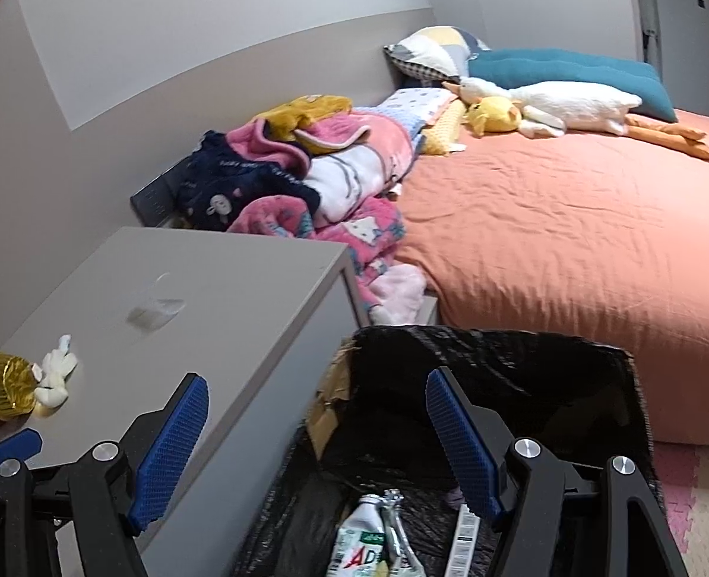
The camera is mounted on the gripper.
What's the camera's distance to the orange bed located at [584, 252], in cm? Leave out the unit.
67.6
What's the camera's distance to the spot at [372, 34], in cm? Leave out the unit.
131.9
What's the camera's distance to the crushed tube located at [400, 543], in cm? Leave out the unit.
37.0
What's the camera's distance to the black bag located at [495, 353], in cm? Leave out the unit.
35.6
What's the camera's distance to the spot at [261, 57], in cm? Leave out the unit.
81.7
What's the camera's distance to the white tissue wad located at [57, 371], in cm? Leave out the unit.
28.7
